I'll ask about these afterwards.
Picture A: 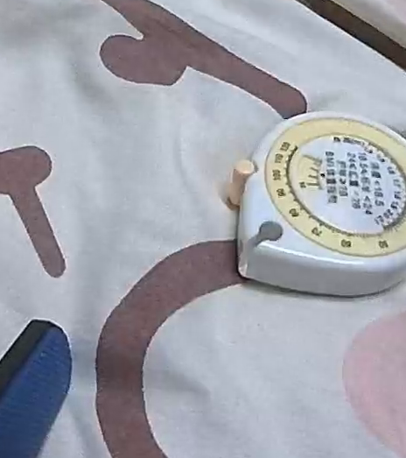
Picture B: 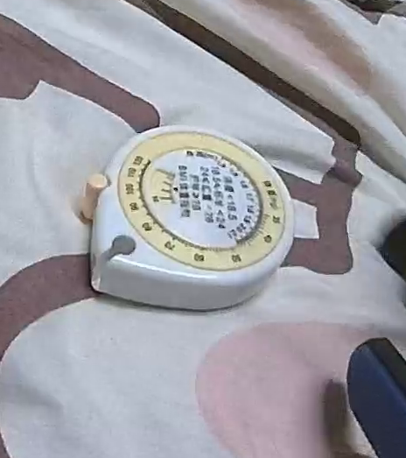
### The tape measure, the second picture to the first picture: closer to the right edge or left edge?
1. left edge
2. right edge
2. right edge

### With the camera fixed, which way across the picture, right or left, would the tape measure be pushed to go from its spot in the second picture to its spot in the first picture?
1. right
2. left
1. right

